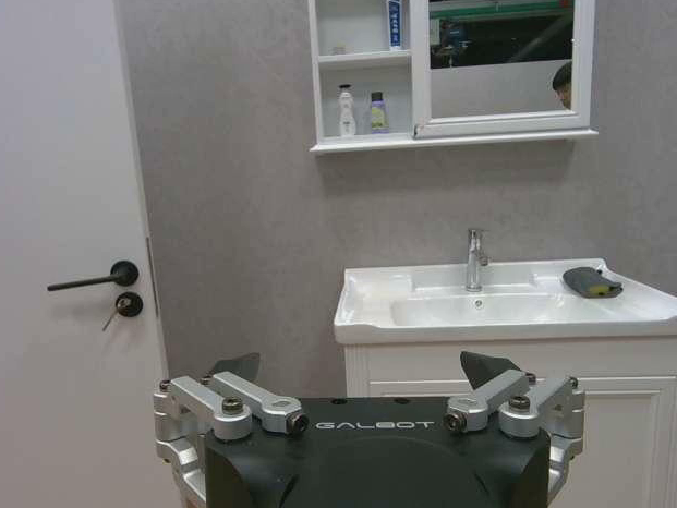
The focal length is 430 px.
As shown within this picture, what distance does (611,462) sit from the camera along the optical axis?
18.6 centimetres

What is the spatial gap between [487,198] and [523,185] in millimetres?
19

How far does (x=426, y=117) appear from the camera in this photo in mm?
210

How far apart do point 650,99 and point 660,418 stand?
5.90 inches

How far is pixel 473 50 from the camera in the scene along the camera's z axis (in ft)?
0.684

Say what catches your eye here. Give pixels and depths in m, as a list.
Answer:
- towel (590, 280): 0.200 m

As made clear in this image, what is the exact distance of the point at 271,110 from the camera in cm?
22.0

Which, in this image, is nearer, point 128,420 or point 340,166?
point 128,420

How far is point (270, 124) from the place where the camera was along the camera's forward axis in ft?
0.725

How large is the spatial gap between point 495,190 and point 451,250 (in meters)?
0.038

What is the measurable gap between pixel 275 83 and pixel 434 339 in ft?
0.483

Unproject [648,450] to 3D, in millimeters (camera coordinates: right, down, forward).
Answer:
(140, 89, 190)

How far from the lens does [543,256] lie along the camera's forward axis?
0.226m

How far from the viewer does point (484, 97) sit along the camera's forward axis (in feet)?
0.692

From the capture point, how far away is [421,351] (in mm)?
185

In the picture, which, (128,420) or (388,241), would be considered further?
(388,241)

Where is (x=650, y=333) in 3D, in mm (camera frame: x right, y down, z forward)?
(124, 31, 168)
